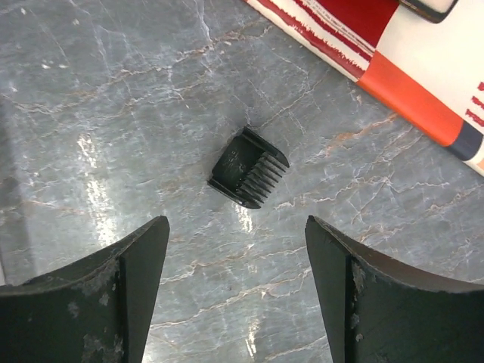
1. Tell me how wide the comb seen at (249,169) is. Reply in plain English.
4.7 cm or so.
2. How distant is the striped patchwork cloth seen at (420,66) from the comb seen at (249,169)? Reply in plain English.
Best guess: 14.8 cm.
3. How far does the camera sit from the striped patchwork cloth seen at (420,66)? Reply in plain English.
Roughly 21.6 cm from the viewpoint.
